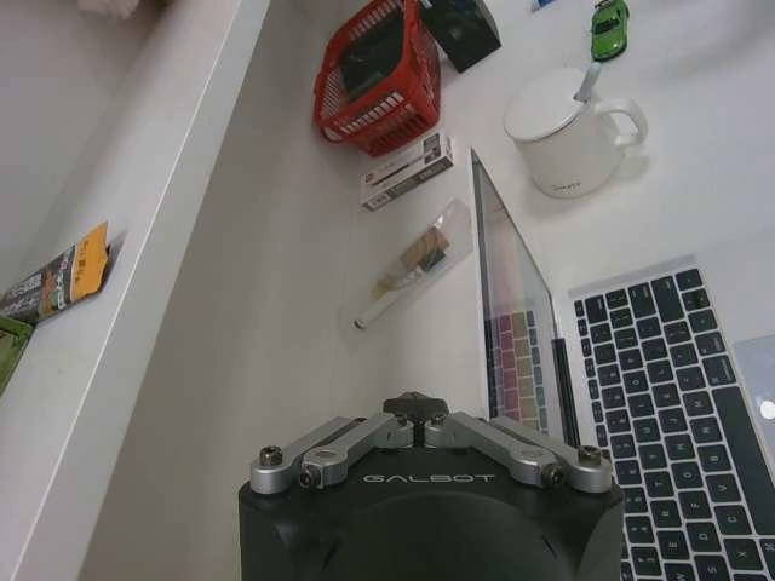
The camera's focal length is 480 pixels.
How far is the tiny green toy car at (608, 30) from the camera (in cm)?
52.2
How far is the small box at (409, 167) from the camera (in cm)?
69.7
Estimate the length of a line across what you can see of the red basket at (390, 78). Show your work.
Actual size ≈ 19.9 cm
Edges: (317, 78), (440, 78)
Apparent size = 440 - 317 = 123 px
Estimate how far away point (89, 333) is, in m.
0.185
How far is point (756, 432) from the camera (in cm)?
31.0
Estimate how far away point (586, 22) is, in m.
0.600
